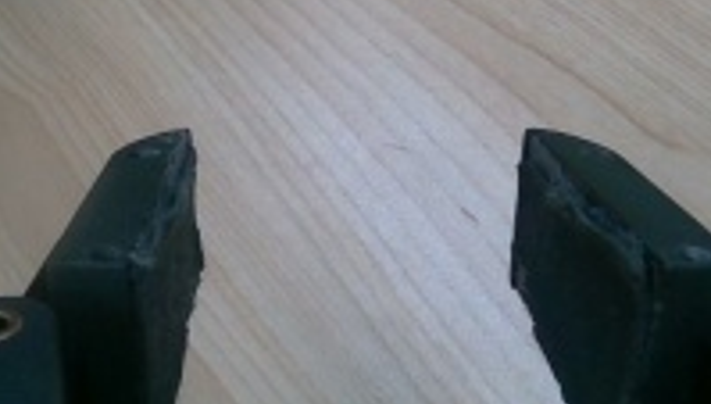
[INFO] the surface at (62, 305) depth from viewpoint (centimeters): 7.0
